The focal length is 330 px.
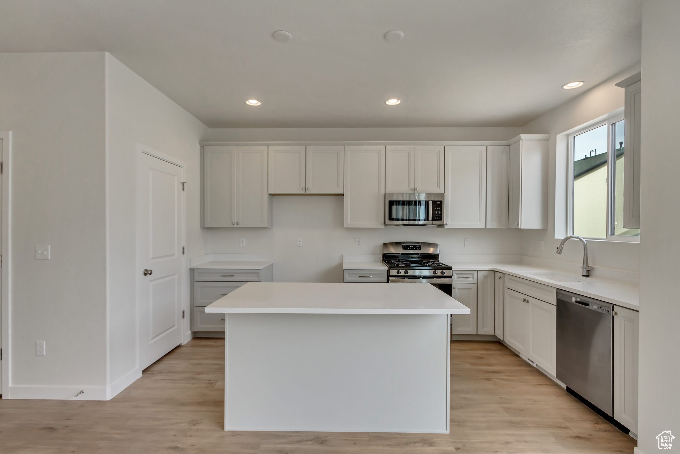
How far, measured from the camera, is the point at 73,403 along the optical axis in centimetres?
241

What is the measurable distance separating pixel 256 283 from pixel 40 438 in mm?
1559

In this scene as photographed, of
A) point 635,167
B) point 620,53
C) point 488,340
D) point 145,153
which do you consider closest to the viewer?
point 635,167

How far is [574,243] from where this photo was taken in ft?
10.8

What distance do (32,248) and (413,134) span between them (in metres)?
3.96

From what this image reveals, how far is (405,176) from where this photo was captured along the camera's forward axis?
4062mm

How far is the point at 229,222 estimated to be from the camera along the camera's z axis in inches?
163

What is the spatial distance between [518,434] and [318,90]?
3063 mm

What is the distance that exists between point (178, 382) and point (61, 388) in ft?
2.57

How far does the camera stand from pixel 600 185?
10.1ft

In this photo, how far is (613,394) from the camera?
2096 millimetres

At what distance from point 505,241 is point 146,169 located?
4.17 m

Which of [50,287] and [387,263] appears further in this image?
[387,263]

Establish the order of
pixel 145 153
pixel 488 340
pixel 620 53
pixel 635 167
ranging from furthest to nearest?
1. pixel 488 340
2. pixel 145 153
3. pixel 620 53
4. pixel 635 167

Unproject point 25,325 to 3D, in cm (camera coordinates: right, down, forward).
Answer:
(-231, 72, 244)

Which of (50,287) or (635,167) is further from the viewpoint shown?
(50,287)

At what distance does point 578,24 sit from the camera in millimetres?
2047

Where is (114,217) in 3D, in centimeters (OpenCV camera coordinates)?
(-172, -7, 253)

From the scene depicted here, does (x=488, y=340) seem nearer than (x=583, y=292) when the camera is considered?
No

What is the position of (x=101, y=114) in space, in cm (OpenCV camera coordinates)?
(-175, -83, 244)

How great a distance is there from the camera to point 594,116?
3004 mm

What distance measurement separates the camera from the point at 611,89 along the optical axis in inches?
109

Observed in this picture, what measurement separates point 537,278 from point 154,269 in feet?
11.4
